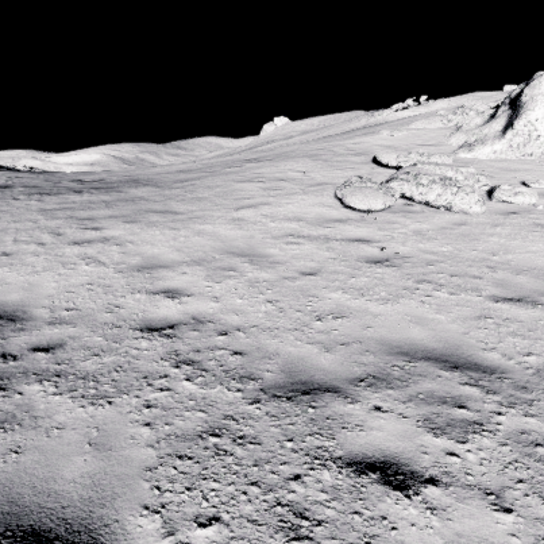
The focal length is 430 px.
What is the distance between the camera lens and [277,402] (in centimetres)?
412

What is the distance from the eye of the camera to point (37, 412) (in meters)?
3.84

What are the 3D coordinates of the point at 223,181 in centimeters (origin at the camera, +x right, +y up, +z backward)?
(-160, 288, -1386)

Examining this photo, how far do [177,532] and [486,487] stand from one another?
229 cm

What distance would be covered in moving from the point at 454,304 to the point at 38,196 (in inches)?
541

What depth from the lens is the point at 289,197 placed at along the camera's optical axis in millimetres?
11388

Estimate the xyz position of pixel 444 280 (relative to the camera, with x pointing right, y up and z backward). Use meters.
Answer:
(2.70, -0.14, -7.08)

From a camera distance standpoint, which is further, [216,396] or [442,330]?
[442,330]

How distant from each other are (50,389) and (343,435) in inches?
114

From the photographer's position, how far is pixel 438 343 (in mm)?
5332

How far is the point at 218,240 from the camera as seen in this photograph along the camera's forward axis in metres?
8.70

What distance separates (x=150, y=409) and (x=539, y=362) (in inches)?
167

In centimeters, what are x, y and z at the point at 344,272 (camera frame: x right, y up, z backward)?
(118, -1, -731)

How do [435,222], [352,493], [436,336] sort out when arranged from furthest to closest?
[435,222]
[436,336]
[352,493]

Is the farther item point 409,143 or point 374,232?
point 409,143

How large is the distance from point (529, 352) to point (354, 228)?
4701 millimetres

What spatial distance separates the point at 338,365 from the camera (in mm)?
4803

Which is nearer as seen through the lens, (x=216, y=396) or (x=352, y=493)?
(x=352, y=493)

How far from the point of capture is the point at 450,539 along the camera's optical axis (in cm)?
290

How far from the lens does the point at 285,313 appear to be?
596cm

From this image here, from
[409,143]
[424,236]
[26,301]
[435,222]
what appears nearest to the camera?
[26,301]

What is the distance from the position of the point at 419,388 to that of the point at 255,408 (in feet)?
5.52

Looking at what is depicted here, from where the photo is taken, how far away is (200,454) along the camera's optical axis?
3.43 metres
